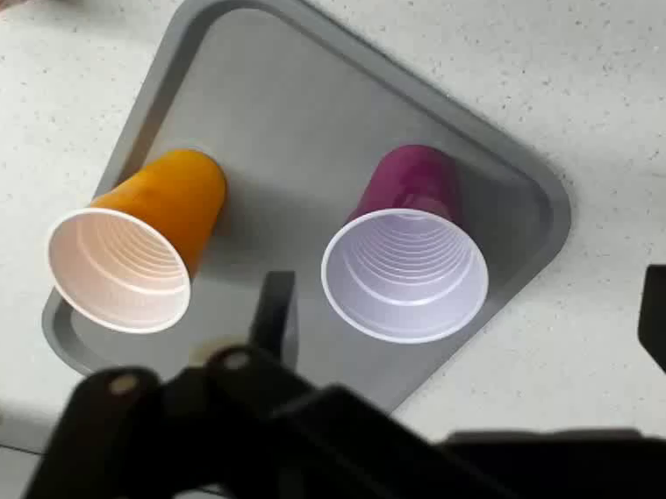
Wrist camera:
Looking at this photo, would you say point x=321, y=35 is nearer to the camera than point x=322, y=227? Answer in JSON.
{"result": true}

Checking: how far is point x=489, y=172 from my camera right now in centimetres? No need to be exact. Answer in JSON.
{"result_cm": 44}

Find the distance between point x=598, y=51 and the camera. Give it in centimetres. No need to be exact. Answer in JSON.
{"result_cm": 38}

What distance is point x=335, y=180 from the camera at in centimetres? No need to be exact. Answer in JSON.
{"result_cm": 46}

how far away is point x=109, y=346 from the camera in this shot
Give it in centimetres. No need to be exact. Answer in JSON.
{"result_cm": 61}

